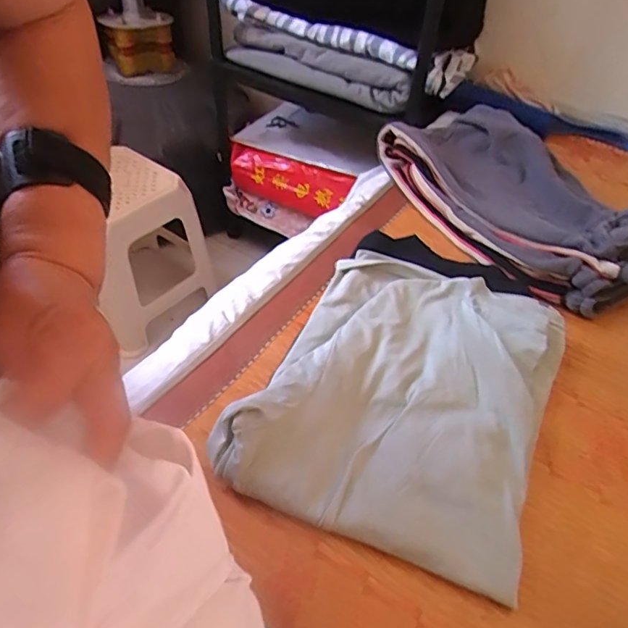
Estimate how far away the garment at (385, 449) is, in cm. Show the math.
Opposite edges: (206, 440), (521, 572)
True size ≈ 34.8 cm
Apparent size = sqrt((521 - 206)^2 + (572 - 440)^2) = 342 px
Focal length ≈ 490 px
Depth = focal length * true size / apparent size = 490 * 34.8 / 342 = 49.9 cm
